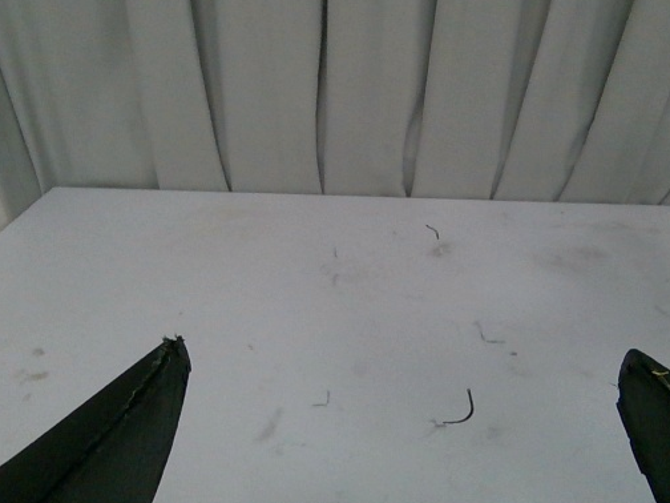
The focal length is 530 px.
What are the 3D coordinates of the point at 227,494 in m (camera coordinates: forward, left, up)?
(0.357, 0.071, -0.161)

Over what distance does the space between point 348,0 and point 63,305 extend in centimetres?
42.0

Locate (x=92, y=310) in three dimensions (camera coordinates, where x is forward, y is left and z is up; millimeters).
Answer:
(519, 234, -57)

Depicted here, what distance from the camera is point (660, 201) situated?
0.694 meters

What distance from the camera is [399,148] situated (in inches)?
25.75

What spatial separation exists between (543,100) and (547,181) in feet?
0.398

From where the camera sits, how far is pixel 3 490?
0.065 metres

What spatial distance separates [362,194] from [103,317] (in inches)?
13.91

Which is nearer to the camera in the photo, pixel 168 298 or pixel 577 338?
pixel 577 338

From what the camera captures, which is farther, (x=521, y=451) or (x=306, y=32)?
(x=306, y=32)

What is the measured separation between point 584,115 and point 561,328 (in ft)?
0.901

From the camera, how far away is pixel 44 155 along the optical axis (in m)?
0.689

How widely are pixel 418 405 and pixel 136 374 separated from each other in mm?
361

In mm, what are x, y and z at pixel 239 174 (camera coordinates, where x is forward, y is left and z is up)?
(699, 125, 101)

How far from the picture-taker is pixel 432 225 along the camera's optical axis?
2.133 ft

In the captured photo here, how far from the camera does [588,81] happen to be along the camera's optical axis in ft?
1.940

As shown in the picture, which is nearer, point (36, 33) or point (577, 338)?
point (577, 338)

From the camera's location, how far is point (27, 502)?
2.50 inches

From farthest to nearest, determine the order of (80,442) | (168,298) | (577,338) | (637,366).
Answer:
(168,298)
(577,338)
(637,366)
(80,442)

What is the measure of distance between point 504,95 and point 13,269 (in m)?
0.574

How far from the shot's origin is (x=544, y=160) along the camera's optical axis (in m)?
0.657

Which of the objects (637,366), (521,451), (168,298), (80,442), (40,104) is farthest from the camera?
(40,104)

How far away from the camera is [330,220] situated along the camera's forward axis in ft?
2.166
